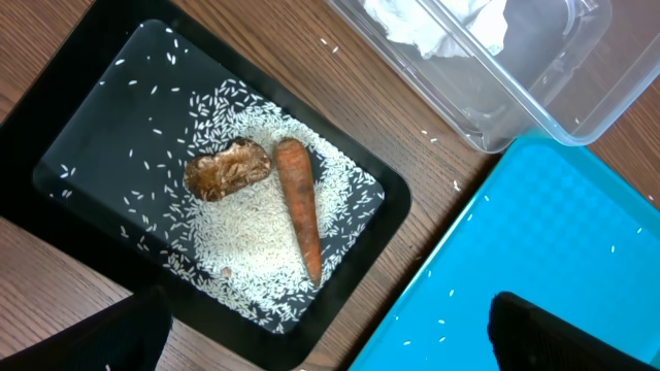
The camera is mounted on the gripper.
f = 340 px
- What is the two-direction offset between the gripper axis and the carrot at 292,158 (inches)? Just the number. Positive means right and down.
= -1, 1
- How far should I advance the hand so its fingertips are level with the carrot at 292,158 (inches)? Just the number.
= 7
